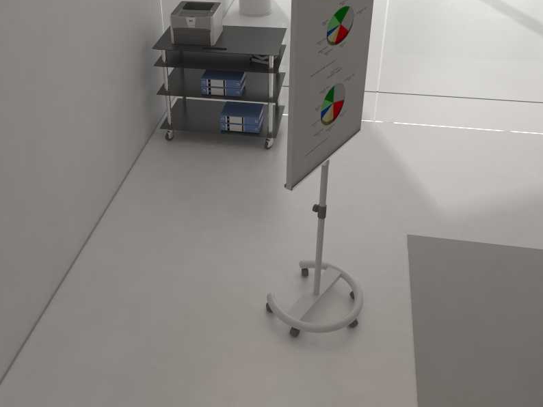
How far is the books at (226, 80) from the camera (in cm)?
491.0
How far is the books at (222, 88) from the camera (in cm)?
494.7
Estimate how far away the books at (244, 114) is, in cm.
503.4
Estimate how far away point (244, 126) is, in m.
5.03
